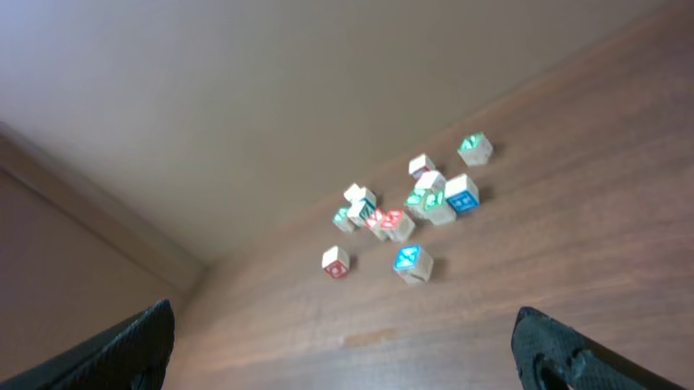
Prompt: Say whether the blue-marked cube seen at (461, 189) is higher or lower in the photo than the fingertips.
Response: Higher.

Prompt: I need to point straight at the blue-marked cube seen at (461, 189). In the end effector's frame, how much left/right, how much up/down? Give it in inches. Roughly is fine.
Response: 5 inches to the right / 4 inches down.

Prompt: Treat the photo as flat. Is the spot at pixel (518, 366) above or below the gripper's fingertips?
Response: Below.

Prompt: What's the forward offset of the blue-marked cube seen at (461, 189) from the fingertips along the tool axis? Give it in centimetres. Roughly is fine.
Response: 31 centimetres.

